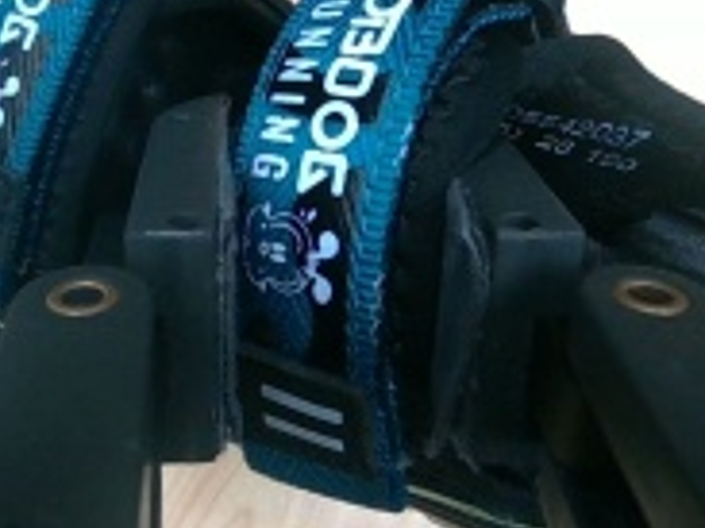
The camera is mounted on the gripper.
Query: Give me the depth of pixel (117,387). Tell me briefly.
Result: About 6.6 cm from the camera.
Query: What's the camera's distance to the black sandal at (21,113)? Tell me briefly.
Result: Roughly 10.8 cm.
Query: Depth reading at pixel (533,240)? Tell me briefly.
Result: It's 8.5 cm away.
